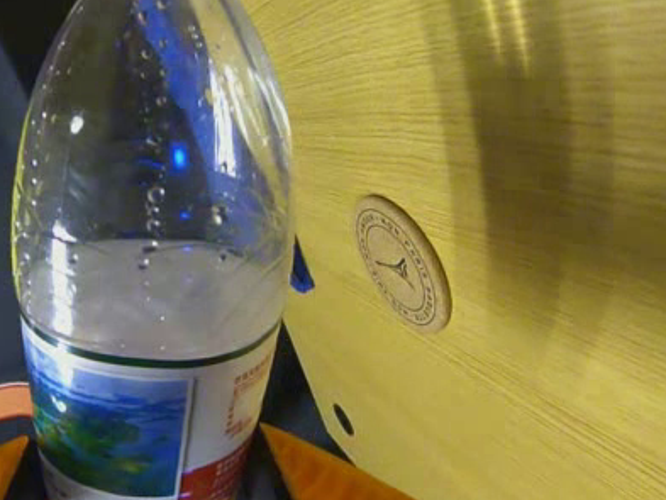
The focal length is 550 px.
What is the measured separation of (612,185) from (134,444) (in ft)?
0.61

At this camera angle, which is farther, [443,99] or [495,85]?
[443,99]

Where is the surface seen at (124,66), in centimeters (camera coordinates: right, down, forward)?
(-3.4, -3.6, 8.2)

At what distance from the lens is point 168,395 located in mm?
94

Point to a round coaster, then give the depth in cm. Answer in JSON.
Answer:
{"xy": [402, 263], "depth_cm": 38.7}

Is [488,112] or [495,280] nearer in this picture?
[488,112]

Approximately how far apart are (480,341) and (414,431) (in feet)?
0.82

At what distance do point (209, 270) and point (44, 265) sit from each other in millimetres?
30

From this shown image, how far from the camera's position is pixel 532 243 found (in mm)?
250

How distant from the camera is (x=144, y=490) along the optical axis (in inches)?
4.01

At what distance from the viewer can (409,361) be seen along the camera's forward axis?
1.549ft

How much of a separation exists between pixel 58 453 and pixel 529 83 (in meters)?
0.21

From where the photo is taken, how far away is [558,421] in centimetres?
29.5

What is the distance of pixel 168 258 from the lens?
89mm

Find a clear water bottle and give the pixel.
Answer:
[153, 238]

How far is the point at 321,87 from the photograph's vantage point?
352 mm

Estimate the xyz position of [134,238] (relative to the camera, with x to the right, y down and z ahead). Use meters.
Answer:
(-0.033, -0.002, 0.086)

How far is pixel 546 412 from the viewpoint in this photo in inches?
12.01

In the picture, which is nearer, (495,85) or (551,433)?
(495,85)
